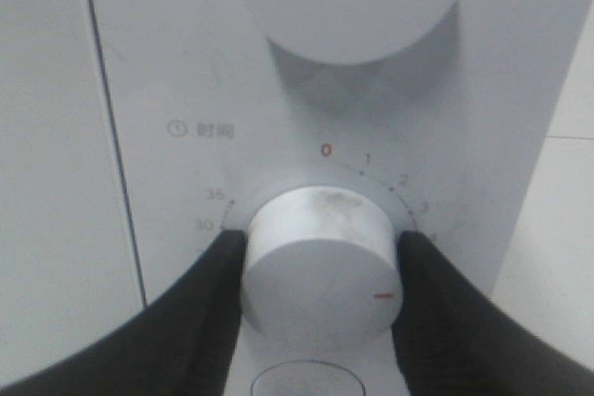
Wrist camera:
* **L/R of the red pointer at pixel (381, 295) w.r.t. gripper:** Right
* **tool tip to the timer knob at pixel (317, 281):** 1.5 centimeters
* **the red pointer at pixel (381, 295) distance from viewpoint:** 10.6 centimeters
